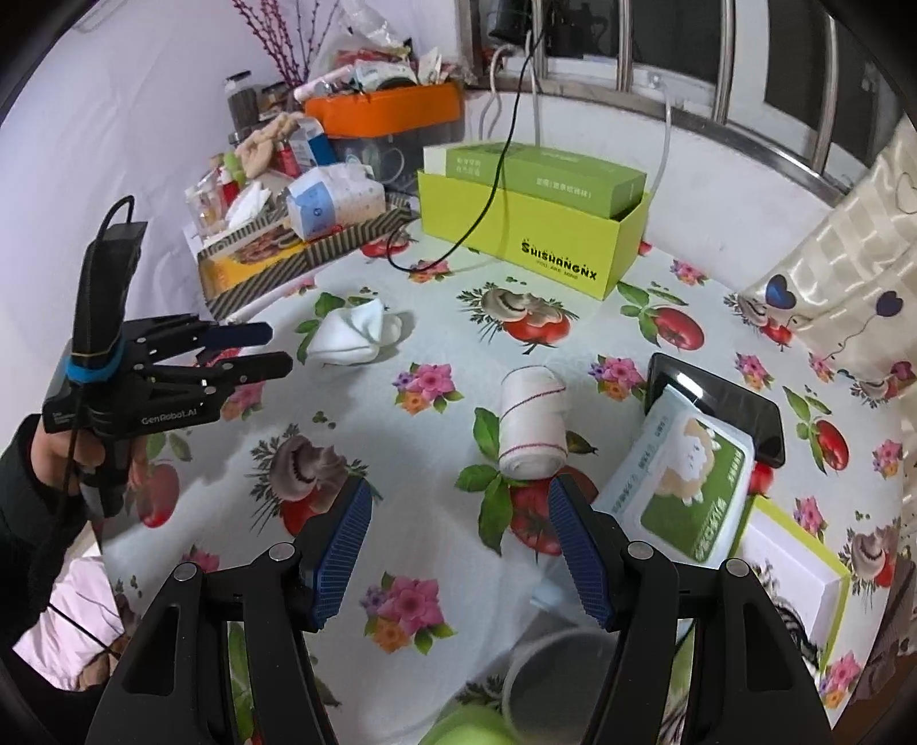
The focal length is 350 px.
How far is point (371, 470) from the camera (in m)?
0.248
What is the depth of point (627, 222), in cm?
29.9
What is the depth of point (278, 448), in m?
0.262
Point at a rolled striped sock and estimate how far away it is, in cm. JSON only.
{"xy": [532, 424], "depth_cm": 21.5}
